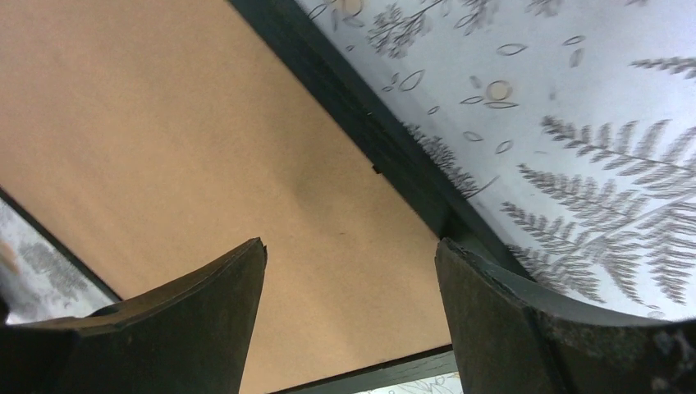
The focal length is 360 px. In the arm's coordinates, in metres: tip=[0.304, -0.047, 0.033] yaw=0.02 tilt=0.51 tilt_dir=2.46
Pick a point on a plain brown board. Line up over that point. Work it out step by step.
Plain brown board: at (177, 155)
Going straight down, the gripper lands at: (373, 210)
Offset right in the picture ≈ -0.124 m
Offset up in the picture ≈ 0.007 m
Picture right, in the arm's axes = (cos(yaw), sin(yaw)) = (cos(0.02), sin(0.02)) = (1.000, 0.020)
Picture up, in the arm's axes = (-sin(yaw), cos(yaw)) = (-0.020, 1.000)
Move = offset right · picture right + offset up · picture up = -0.124 · (1.000, 0.020) + 0.007 · (-0.020, 1.000) = (-0.124, 0.005) m
Target = tip + move = (0.304, -0.047) + (-0.124, 0.005) = (0.180, -0.042) m
Length of the move = √((-0.124)² + 0.005²) = 0.124 m
Already lined up (within 0.02 m)? 0.124 ≥ 0.02, so no
